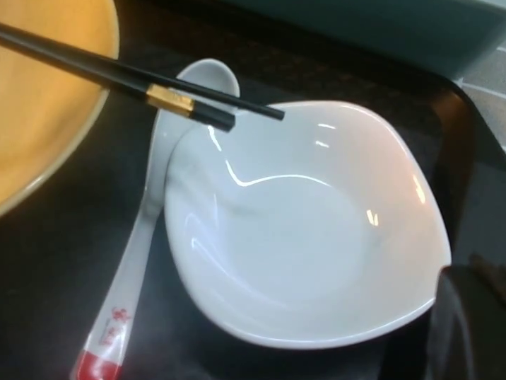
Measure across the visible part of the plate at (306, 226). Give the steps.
Physical size ~ 12.6 cm
Edges: (175, 264), (431, 190)
Size in pixels = sqrt((431 - 175)**2 + (264 - 190)**2) = 266 px
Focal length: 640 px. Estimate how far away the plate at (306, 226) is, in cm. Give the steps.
Depth = focal length * physical size / size in pixels = 640 * 12.6 / 266 = 30.3 cm
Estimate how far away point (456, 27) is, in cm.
34.2
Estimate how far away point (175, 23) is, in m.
0.41
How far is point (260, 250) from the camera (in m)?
0.31
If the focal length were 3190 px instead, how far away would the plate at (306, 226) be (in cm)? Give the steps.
Depth = focal length * physical size / size in pixels = 3190 * 12.6 / 266 = 151.1 cm
